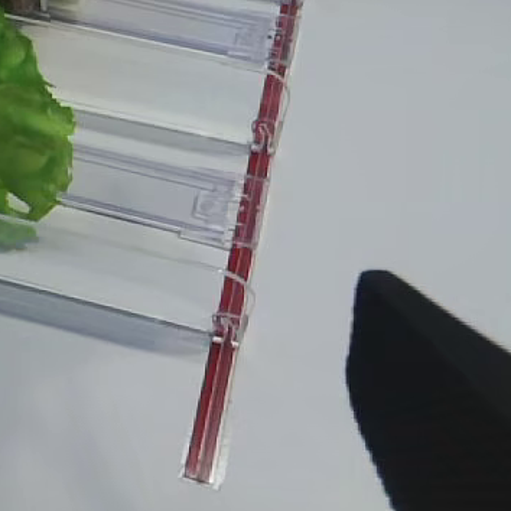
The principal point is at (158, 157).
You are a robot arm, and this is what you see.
Provide the 3D position vector of the red strip in the camera's frame, axes x right, y up, z backward, in meters. (0.027, -0.082, -0.298)
